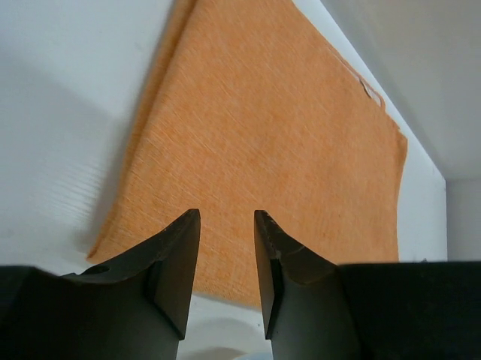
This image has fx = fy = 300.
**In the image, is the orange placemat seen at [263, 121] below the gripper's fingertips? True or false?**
False.

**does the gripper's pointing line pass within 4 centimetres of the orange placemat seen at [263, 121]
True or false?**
False.

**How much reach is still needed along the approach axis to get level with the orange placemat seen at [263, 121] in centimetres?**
About 17.1 centimetres.

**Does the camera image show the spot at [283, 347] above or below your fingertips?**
Below.

